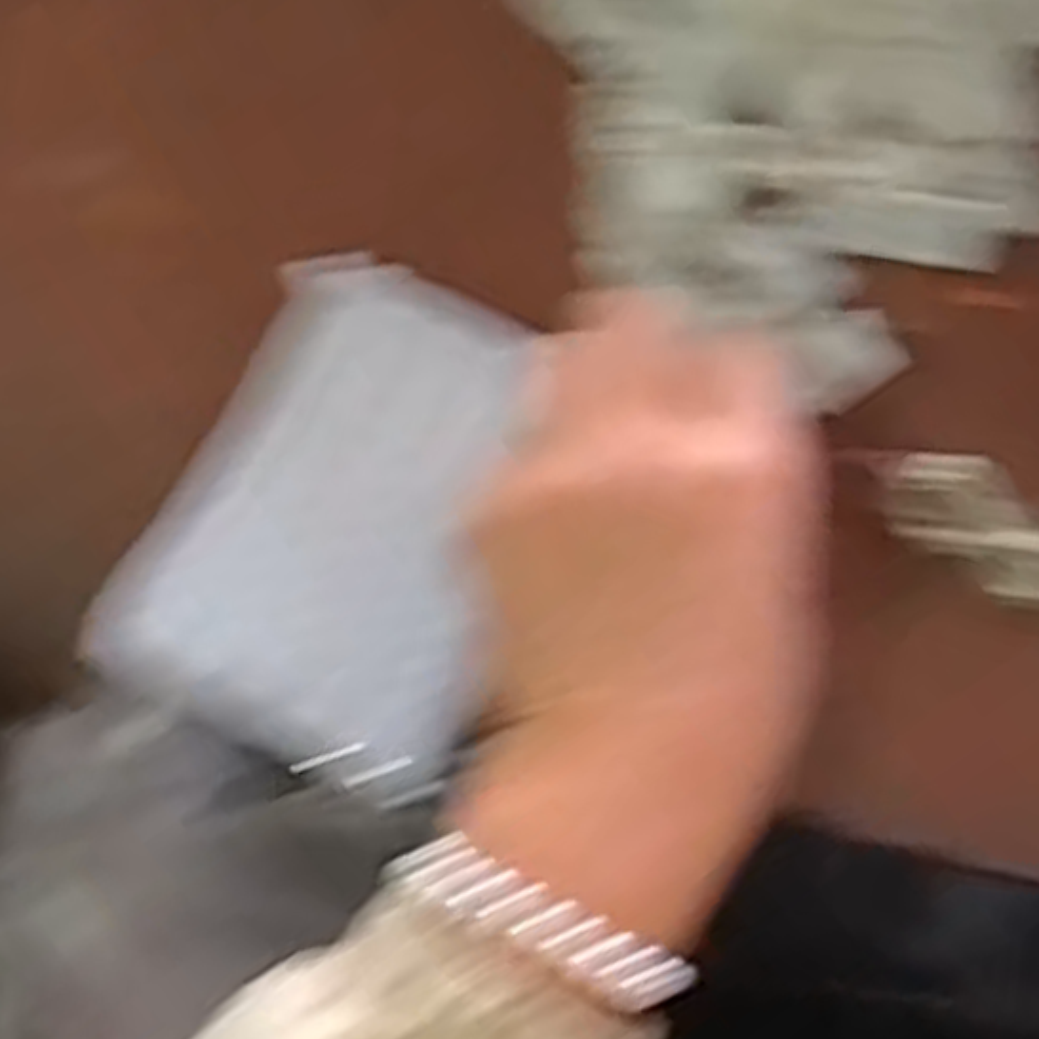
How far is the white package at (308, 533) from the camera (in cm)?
41.0
